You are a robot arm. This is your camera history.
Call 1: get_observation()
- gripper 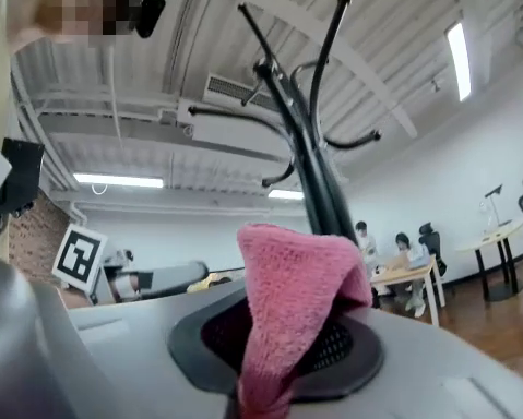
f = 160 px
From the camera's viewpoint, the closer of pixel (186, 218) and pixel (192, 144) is pixel (192, 144).
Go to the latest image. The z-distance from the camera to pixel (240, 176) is 3.21 meters.
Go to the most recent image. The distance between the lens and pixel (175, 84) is 1.35 meters.
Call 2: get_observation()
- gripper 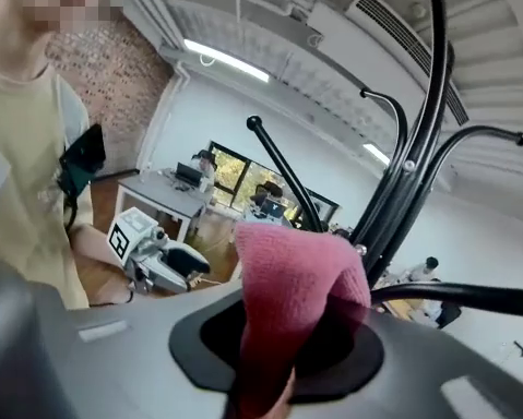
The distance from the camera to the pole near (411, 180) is 0.11 meters.
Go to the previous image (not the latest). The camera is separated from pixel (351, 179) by 3.36 meters.
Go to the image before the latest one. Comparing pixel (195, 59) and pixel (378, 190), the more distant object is pixel (378, 190).
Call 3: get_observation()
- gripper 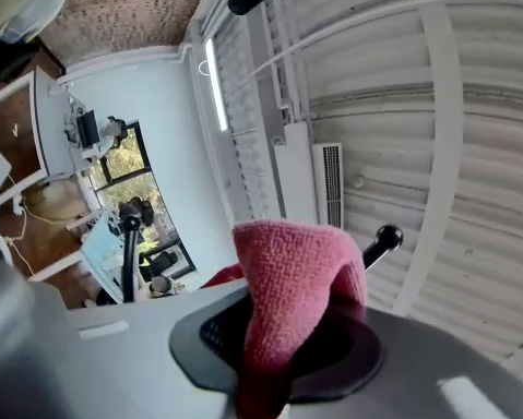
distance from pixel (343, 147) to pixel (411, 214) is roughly 0.83 meters
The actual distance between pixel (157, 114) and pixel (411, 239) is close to 4.09 meters.
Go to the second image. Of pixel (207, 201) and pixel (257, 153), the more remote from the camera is pixel (257, 153).
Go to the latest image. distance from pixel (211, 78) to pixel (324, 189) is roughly 1.86 meters
